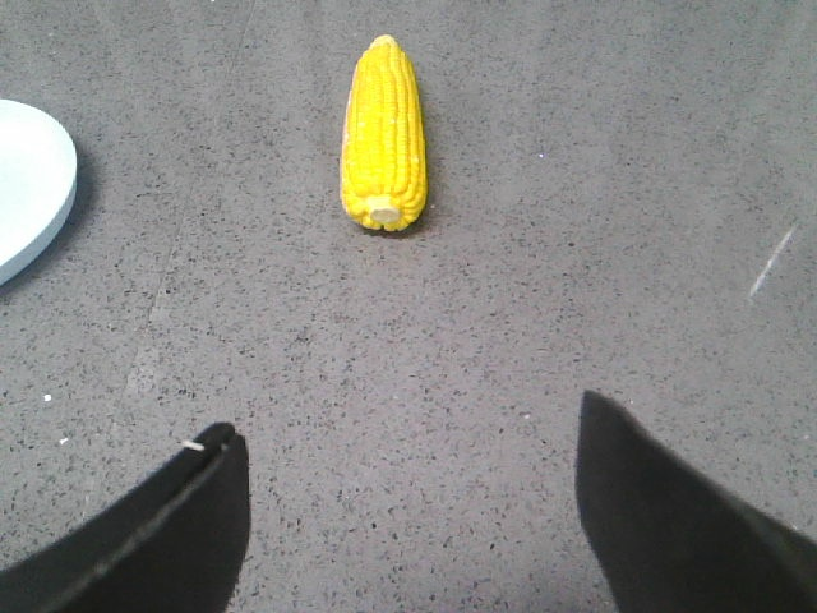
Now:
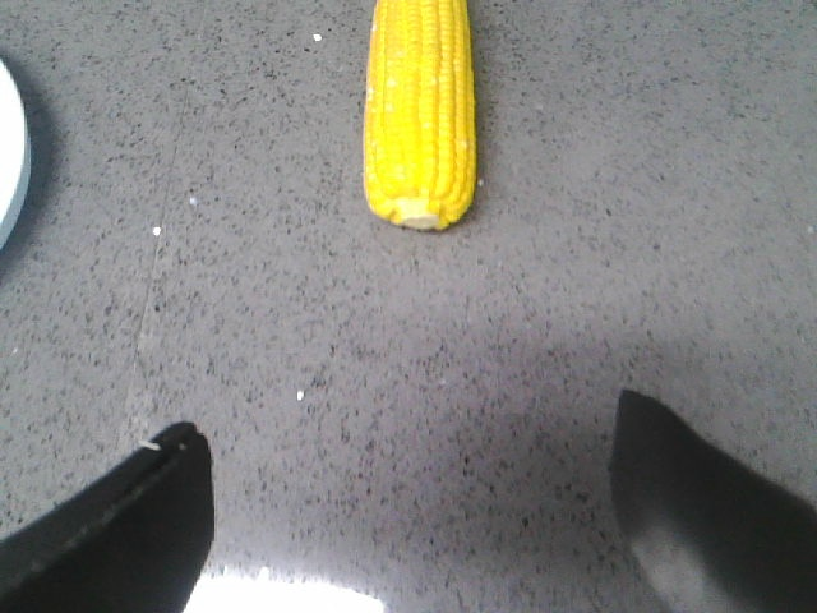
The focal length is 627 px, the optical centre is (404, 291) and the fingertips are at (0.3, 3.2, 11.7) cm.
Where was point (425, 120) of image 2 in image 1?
[387, 143]
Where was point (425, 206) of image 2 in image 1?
[388, 201]
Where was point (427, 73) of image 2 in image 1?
[387, 117]
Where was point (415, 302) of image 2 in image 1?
[382, 283]
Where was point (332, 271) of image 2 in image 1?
[314, 264]
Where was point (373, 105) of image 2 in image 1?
[348, 141]
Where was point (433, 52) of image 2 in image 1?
[392, 106]
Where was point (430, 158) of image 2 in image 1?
[391, 164]
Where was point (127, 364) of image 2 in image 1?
[139, 330]
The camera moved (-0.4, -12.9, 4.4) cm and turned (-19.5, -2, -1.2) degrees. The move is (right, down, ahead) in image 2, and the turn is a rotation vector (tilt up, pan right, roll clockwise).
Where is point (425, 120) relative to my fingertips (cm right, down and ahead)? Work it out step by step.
Same point in image 1: (387, 143)
Lens distortion: small
Without the rotation = (387, 143) rotated by (19.5, 2, 1.2) degrees = (414, -113)
Shift in y = -113 - 120 = -233 px
Pixels from centre = -113 - 291 = -404 px
Depth = (focal length · move down - pixels from centre · move ahead) / shift = (627 · (-12.9) - (-404) · 4.4) / (-233) = (-8088.3 - (-1777.6)) / (-233) = -6310.7 / (-233) = 27.1 cm
Right of the camera = (x - centre x) · depth / focal length = (425 - 404) · 27.1 / 627 = 0.9 cm
Down from the camera = (y - centre y) · depth / focal length = (120 - 291) · 27.1 / 627 = -7.4 cm
From the fingertips = (right, down, depth) - fingertips = (0.9, -7.4, 27.1) - (0.3, 3.2, 11.7) = (0.6, -10.6, 15.4) cm
Between the fingers? no
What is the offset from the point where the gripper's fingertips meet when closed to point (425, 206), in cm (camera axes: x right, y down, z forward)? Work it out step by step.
Same point in image 1: (388, 201)
Lens distortion: small
Without the rotation = (388, 201) rotated by (19.5, 2, 1.2) degrees = (414, -38)
Shift in y = -38 - 206 = -244 px
Pixels from centre = -38 - 291 = -329 px
Depth = (focal length · move down - pixels from centre · move ahead) / shift = (627 · (-12.9) - (-329) · 4.4) / (-244) = (-8088.3 - (-1447.6)) / (-244) = -6640.7 / (-244) = 27.2 cm
Right of the camera = (x - centre x) · depth / focal length = (425 - 404) · 27.2 / 627 = 0.9 cm
Down from the camera = (y - centre y) · depth / focal length = (206 - 291) · 27.2 / 627 = -3.7 cm
From the fingertips = (right, down, depth) - fingertips = (0.9, -3.7, 27.2) - (0.3, 3.2, 11.7) = (0.6, -6.9, 15.5) cm
Between the fingers? no
